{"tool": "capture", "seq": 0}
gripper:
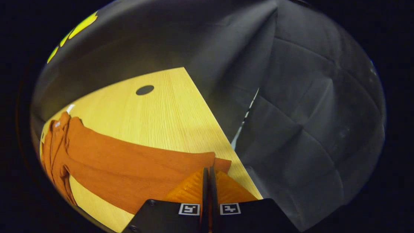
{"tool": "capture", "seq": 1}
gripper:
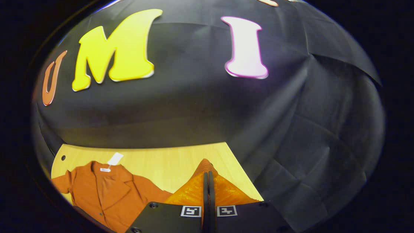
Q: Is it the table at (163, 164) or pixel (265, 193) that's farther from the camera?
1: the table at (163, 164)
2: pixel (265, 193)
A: 2
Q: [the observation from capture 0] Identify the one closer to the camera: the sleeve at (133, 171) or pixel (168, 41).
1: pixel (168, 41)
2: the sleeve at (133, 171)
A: 2
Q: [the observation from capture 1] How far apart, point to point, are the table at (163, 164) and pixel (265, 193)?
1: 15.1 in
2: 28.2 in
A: 2
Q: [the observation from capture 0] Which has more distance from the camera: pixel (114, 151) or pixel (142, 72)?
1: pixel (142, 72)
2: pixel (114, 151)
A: 1
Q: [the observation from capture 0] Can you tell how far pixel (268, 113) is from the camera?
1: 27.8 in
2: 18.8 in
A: 2
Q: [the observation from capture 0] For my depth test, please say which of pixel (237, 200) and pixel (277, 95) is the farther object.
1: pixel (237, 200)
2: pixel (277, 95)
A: 2
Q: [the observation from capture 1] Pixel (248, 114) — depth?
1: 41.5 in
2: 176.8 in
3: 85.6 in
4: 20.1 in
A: 4
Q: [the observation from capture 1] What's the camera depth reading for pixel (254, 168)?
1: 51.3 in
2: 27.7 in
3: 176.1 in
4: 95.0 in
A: 2
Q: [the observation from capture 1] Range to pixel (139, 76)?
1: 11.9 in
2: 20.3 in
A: 1
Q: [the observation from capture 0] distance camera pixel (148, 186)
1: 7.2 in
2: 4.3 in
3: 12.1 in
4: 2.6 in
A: 2
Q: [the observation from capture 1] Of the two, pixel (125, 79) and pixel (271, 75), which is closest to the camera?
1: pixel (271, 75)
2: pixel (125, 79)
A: 2
